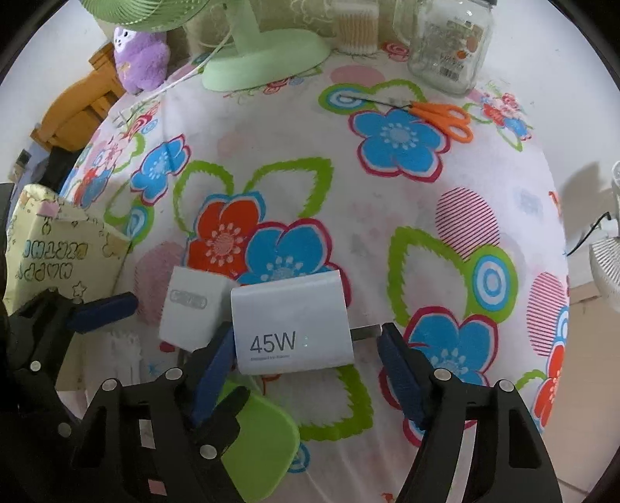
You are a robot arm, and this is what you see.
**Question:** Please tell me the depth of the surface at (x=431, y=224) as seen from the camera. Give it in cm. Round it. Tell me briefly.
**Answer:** About 14 centimetres.

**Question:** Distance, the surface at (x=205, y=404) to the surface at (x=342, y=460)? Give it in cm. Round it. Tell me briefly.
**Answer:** ~9 centimetres

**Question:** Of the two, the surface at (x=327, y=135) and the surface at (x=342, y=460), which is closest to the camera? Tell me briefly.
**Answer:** It looks like the surface at (x=342, y=460) is nearer.

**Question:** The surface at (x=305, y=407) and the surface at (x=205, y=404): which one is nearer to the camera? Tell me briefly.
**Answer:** The surface at (x=205, y=404) is nearer the lens.

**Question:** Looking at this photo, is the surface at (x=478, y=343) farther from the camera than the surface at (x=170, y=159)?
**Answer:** no

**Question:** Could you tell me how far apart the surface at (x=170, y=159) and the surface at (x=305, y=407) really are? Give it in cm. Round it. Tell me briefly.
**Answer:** I'd say 24 centimetres.

